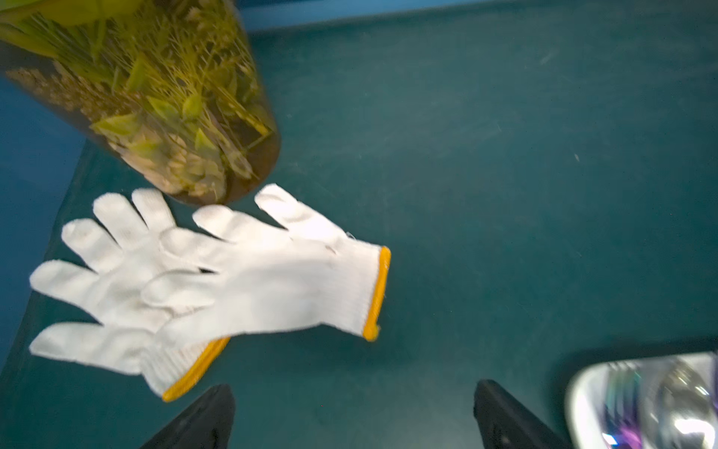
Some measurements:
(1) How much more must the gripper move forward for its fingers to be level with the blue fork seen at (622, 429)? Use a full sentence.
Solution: The along-axis distance from the fingertips to the blue fork seen at (622, 429) works out to 3.1 centimeters.
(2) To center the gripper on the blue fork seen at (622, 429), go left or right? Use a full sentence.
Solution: Measured against the claw, the blue fork seen at (622, 429) lies right.
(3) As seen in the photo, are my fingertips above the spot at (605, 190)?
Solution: No.
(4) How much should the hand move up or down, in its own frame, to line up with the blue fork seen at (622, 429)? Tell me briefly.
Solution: It's 9.4 centimeters down in the gripper's frame.
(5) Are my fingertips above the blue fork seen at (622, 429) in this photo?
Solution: Yes.
